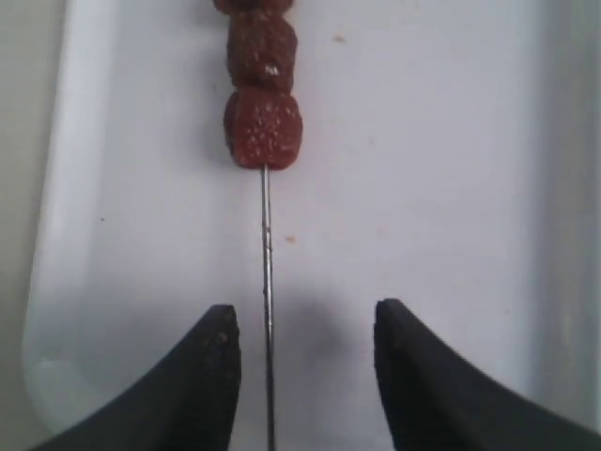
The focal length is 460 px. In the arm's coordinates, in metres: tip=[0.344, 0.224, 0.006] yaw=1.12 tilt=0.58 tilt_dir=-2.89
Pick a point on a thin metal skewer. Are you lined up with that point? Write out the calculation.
Thin metal skewer: at (266, 192)
Spot straight below the gripper: (334, 322)
Error right in the picture ≈ -0.021 m
Error up in the picture ≈ 0.041 m
Picture right, in the arm's axes = (cos(yaw), sin(yaw)) = (cos(1.12), sin(1.12)) = (0.436, 0.900)
Picture up, in the arm's axes = (-sin(yaw), cos(yaw)) = (-0.900, 0.436)
Move = error right × picture right + error up × picture up = -0.021 × (0.436, 0.900) + 0.041 × (-0.900, 0.436) = (-0.046, -0.001) m
Target = tip + move = (0.344, 0.224) + (-0.046, -0.001) = (0.298, 0.223) m
Distance to move = √((-0.046)² + (-0.001)²) = 0.046 m
Lined up (within 0.02 m)? 0.046 ≥ 0.02, so no
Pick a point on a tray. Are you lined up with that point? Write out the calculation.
Tray: at (437, 192)
Spot straight below the gripper: (334, 322)
Error right in the picture ≈ 0.030 m
Error up in the picture ≈ 0.040 m
Picture right, in the arm's axes = (cos(yaw), sin(yaw)) = (cos(1.12), sin(1.12)) = (0.436, 0.900)
Picture up, in the arm's axes = (-sin(yaw), cos(yaw)) = (-0.900, 0.436)
Move = error right × picture right + error up × picture up = 0.030 × (0.436, 0.900) + 0.040 × (-0.900, 0.436) = (-0.023, 0.044) m
Target = tip + move = (0.344, 0.224) + (-0.023, 0.044) = (0.321, 0.268) m
Distance to move = √((-0.023)² + 0.044²) = 0.050 m
Lined up (within 0.02 m)? 0.050 ≥ 0.02, so no
